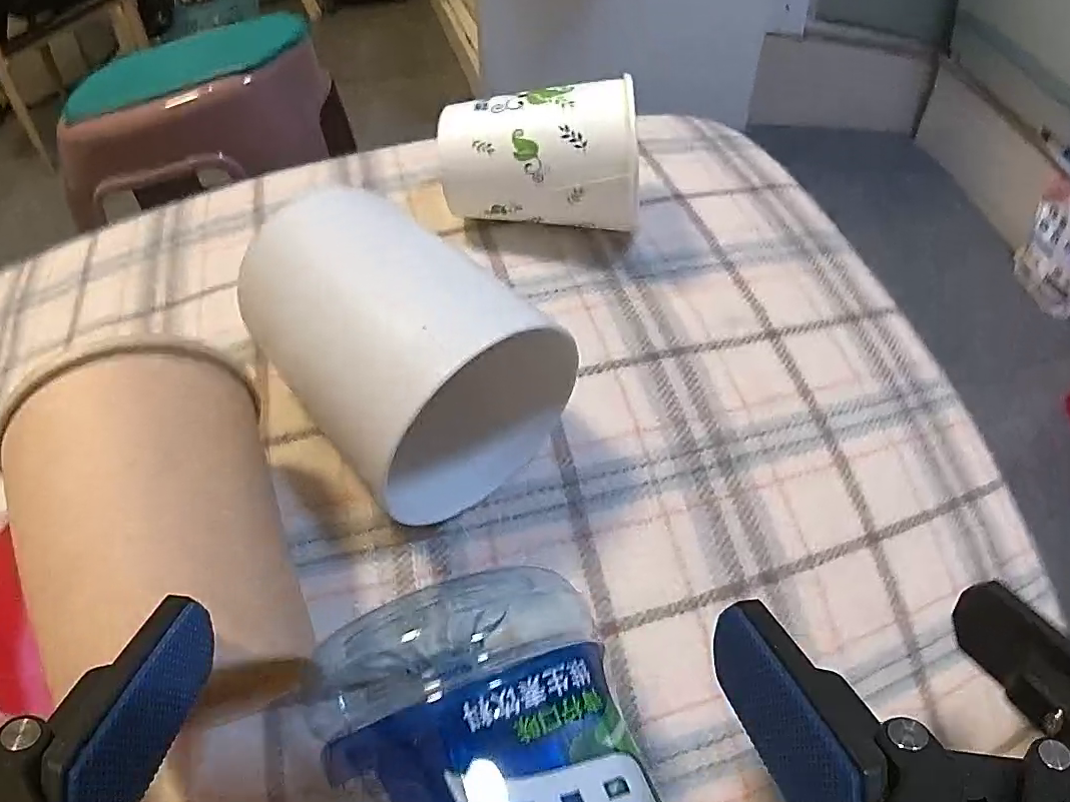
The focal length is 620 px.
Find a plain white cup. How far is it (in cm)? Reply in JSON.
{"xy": [406, 344], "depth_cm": 15.0}
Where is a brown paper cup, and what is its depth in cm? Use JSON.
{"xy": [145, 505], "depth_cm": 12.7}
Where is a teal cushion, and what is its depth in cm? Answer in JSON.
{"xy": [189, 66], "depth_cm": 56.3}
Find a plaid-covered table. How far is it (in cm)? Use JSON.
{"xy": [736, 394], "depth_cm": 21.4}
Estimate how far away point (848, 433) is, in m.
0.200
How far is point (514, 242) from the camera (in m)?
0.267
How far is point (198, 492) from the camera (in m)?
0.136
